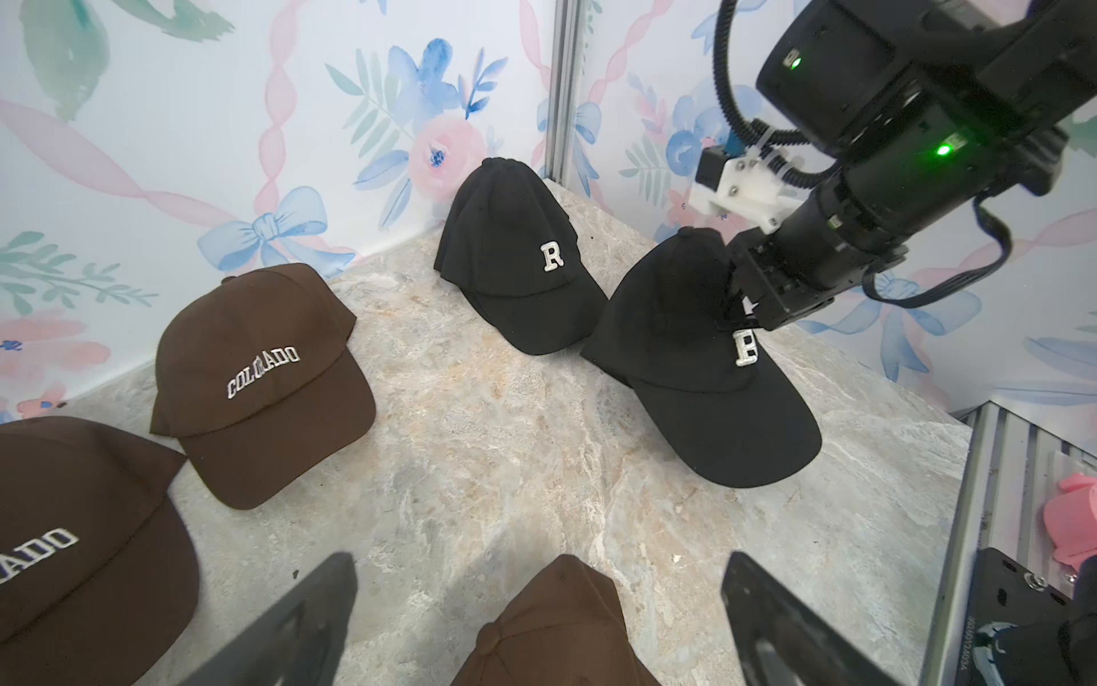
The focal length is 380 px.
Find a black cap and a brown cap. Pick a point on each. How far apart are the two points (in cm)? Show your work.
Black cap: pixel (672, 339), depth ~ 34.0 cm
Brown cap: pixel (264, 398), depth ~ 35.8 cm
Difference in the image plane ~ 37.7 cm
Depth difference = 35.8 - 34.0 = 1.8 cm
Straight-line distance = sqrt(difference in the image plane**2 + depth difference**2) = sqrt(37.7**2 + 1.8**2) = 37.7 cm
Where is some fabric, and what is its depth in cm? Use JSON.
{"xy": [557, 637], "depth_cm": 22.5}
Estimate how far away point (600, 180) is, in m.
0.74
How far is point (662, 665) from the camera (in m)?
0.30
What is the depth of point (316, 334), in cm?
40.5
